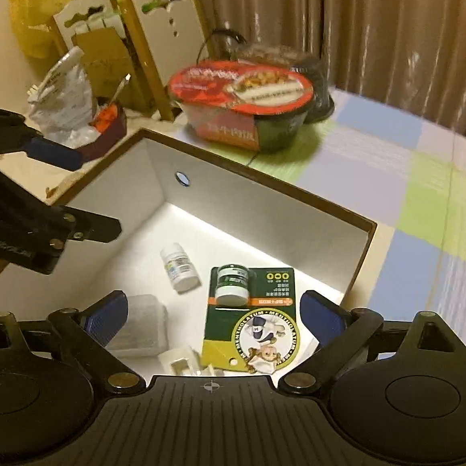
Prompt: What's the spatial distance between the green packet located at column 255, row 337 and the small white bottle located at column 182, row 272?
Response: Around 9.6 centimetres.

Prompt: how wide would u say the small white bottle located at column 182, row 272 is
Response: Around 2.6 centimetres.

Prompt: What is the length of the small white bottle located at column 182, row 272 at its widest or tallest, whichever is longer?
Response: Around 5.2 centimetres.

